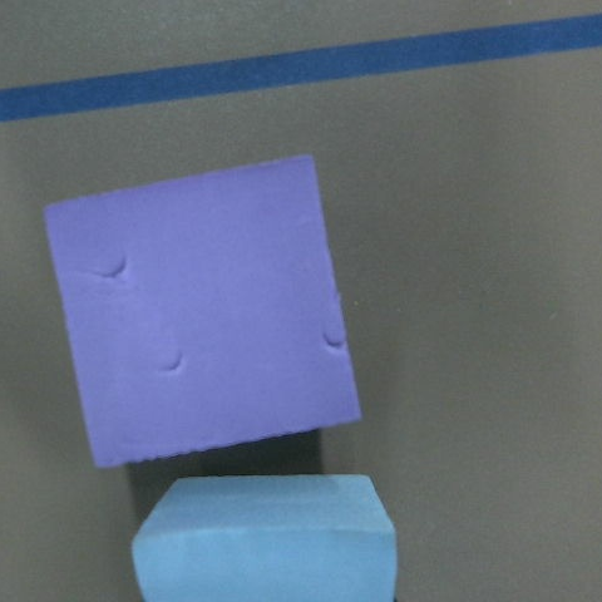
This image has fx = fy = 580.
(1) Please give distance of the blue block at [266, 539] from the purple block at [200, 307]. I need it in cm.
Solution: Approximately 6cm
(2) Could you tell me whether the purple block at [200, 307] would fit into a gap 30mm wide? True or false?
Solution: False
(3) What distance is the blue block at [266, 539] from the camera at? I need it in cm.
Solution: Approximately 13cm
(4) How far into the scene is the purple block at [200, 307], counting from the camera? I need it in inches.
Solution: Approximately 5in
